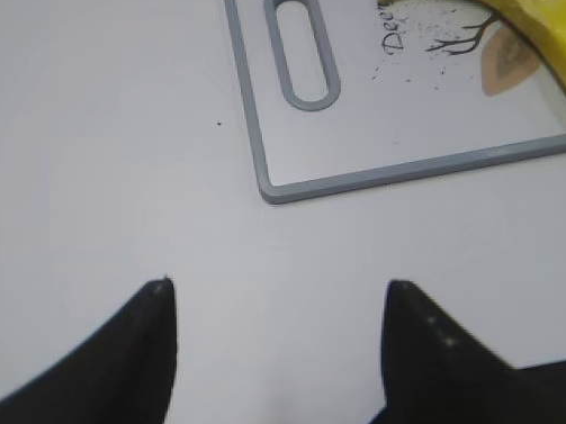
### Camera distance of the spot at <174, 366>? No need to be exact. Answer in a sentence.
I'd estimate 12 centimetres.

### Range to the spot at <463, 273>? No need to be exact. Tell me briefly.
Depth: 33 centimetres.

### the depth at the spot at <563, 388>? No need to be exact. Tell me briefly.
Approximately 30 centimetres.

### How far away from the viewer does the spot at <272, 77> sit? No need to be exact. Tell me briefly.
About 38 centimetres.

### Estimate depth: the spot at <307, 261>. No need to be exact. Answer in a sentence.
The camera is 34 centimetres from the spot at <307, 261>.

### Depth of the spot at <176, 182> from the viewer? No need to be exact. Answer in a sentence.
It's roughly 36 centimetres from the lens.

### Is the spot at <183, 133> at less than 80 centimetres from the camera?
yep

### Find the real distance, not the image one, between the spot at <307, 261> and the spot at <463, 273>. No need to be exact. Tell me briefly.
roughly 9 centimetres

